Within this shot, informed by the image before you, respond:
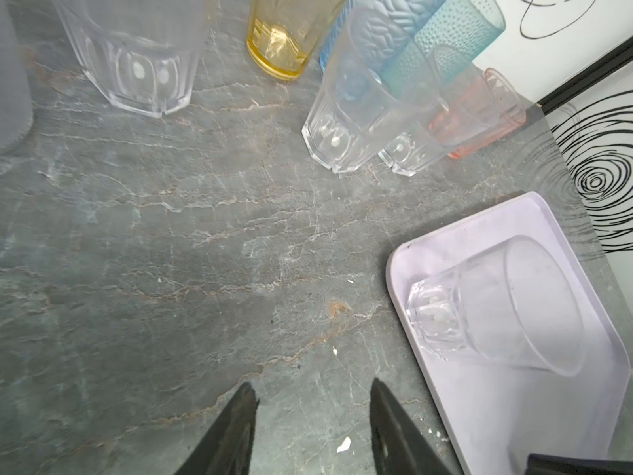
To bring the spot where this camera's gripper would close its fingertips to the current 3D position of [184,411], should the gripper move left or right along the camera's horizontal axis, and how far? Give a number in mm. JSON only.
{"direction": "left", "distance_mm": 69}

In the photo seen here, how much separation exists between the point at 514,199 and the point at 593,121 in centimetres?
43.0

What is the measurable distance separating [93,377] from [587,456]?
1.508ft

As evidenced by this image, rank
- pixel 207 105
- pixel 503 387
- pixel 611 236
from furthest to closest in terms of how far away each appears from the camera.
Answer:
pixel 611 236, pixel 503 387, pixel 207 105

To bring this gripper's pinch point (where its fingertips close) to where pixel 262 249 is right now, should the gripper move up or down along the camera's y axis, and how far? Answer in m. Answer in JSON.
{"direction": "up", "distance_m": 0.044}

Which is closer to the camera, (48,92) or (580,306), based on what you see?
(48,92)

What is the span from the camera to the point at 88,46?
0.489ft

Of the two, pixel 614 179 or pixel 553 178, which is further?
pixel 614 179

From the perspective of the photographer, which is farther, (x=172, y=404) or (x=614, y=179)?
(x=614, y=179)

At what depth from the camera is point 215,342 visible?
0.522 ft

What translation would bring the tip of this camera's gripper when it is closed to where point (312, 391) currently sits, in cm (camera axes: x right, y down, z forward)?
(-0.1, 4.4, 8.3)

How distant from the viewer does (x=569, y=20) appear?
51.0 cm

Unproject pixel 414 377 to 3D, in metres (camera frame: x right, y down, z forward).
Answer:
(0.080, 0.107, 0.217)

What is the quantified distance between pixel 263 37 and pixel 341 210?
0.15m

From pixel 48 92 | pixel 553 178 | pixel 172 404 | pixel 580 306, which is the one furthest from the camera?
pixel 553 178

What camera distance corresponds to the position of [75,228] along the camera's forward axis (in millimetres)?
146

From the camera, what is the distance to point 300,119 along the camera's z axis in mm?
255

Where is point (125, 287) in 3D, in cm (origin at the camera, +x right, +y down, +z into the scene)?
(-10.6, 2.6, 14.7)

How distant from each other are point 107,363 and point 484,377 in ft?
0.97

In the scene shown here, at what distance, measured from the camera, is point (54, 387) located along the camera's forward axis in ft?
0.40

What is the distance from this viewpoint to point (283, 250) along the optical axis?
20.0 centimetres

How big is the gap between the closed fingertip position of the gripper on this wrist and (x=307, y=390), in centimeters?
9.2

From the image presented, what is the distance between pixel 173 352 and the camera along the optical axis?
0.15 meters

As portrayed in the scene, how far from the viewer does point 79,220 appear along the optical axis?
14.8cm

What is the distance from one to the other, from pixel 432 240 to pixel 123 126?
28.1cm

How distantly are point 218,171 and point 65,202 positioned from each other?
88 mm

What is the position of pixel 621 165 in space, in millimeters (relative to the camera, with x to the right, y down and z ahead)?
(636, -141, 560)
